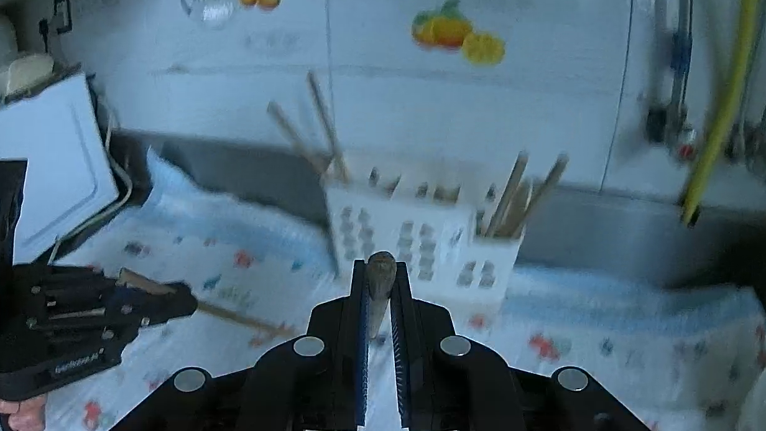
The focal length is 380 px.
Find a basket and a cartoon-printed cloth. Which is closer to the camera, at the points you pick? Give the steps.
Basket: pixel (415, 209), depth ≈ 33.1 cm
Cartoon-printed cloth: pixel (681, 336), depth ≈ 30.0 cm
Comparison: 30.0 < 33.1
Answer: cartoon-printed cloth
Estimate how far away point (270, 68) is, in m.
0.461
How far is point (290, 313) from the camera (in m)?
0.391
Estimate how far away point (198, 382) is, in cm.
6.3
